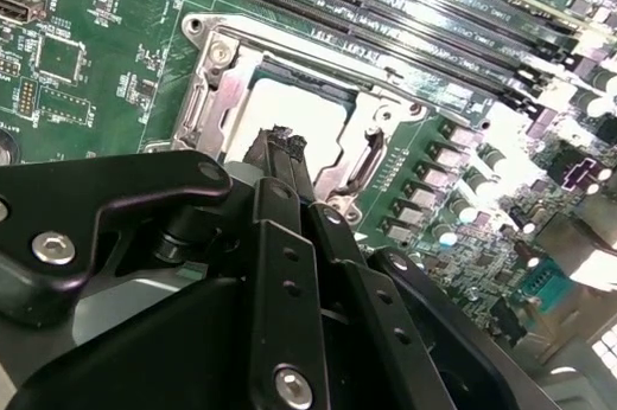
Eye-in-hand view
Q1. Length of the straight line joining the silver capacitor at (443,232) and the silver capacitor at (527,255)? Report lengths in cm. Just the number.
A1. 4.4

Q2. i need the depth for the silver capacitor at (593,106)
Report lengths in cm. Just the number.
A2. 18.3

